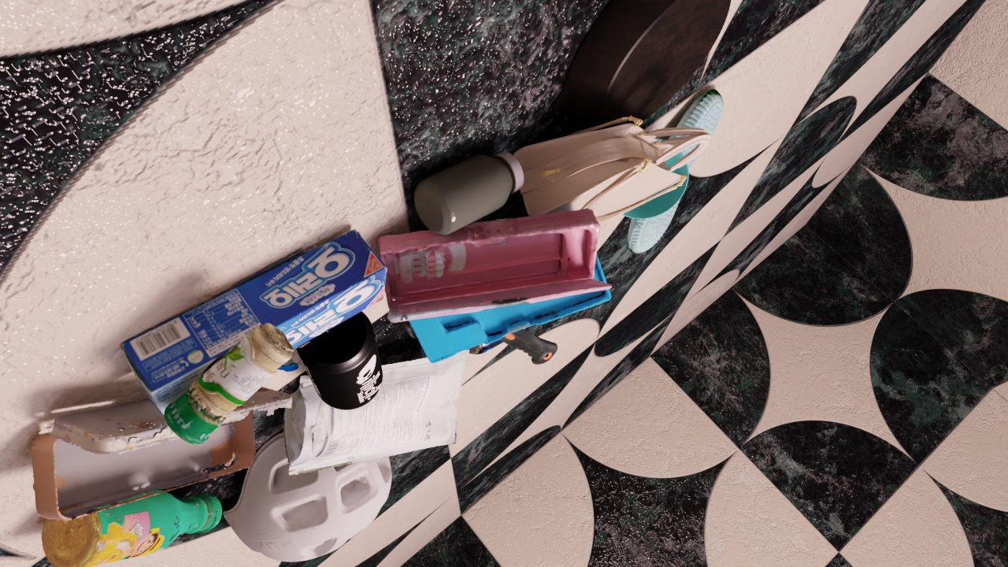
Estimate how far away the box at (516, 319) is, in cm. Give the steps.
Edges: (412, 331), (609, 300)
True size ~ 23.9 cm
Size in pixels = sqrt((609 - 412)**2 + (331 - 300)**2) = 199 px
Focal length ~ 720 px
Depth = focal length * true size / size in pixels = 720 * 23.9 / 199 = 86.5 cm
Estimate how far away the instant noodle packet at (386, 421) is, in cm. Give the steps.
Edges: (283, 428), (457, 401)
True size ~ 23.4 cm
Size in pixels = sqrt((457 - 283)**2 + (428 - 401)**2) = 176 px
Depth = focal length * true size / size in pixels = 720 * 23.4 / 176 = 95.7 cm
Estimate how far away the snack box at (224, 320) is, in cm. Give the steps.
Edges: (138, 380), (379, 260)
True size ~ 24.1 cm
Size in pixels = sqrt((379 - 138)**2 + (380 - 260)**2) = 269 px
Depth = focal length * true size / size in pixels = 720 * 24.1 / 269 = 64.5 cm
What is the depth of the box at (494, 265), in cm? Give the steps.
Edges: (386, 280), (598, 249)
True size ~ 22.2 cm
Size in pixels = sqrt((598 - 386)**2 + (280 - 249)**2) = 214 px
Depth = focal length * true size / size in pixels = 720 * 22.2 / 214 = 74.7 cm
